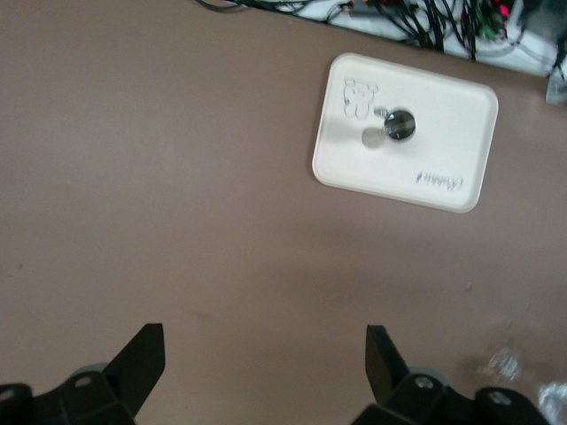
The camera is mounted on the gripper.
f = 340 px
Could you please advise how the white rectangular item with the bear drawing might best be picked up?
Grasp it from above by the round knob on its top and lift it gently.
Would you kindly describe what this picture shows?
A white rounded rectangular lid-like object with a knob and a bear drawing lies on a brownish surface, with black gripper fingers at the bottom and cables along the top edge.
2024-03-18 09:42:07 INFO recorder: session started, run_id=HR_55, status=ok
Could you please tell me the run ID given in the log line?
The run ID is HR_55.
What's the actual width across the tray at x=443, y=190 in millimetres? Return JSON.
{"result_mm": 313}
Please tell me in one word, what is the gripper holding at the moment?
Nothing
